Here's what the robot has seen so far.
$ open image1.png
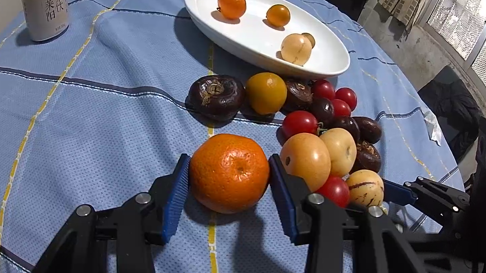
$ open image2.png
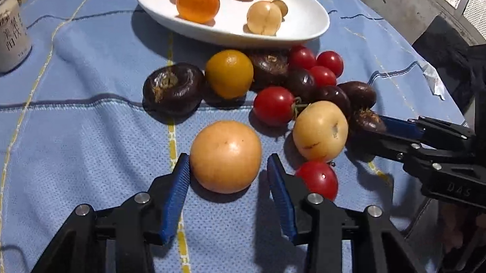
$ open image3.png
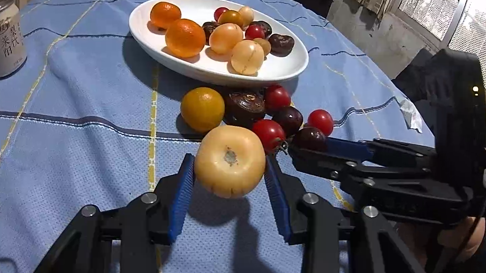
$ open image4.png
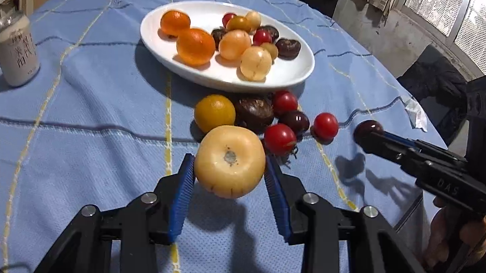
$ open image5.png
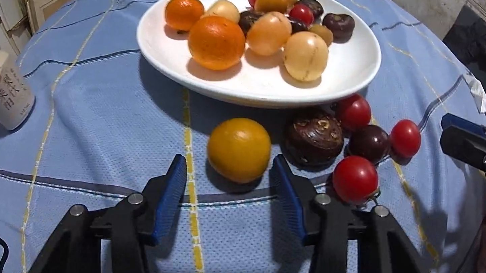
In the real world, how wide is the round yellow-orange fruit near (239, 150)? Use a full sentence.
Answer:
A gripper closing on the round yellow-orange fruit near (239, 150) needs an opening of about 0.036 m.
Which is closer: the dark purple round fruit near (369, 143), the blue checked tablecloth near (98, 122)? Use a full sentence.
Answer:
Comparing the dark purple round fruit near (369, 143) with the blue checked tablecloth near (98, 122), the nearer to the camera is the dark purple round fruit.
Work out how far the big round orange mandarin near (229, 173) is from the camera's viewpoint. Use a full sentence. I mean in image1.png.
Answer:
The photo places the big round orange mandarin near (229, 173) at a depth of 0.098 m.
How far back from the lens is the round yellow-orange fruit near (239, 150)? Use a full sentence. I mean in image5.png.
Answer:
The round yellow-orange fruit near (239, 150) appears at a camera distance of 0.105 m.
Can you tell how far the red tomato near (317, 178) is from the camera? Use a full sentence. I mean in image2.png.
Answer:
The red tomato near (317, 178) has a depth from the camera of 0.104 m.
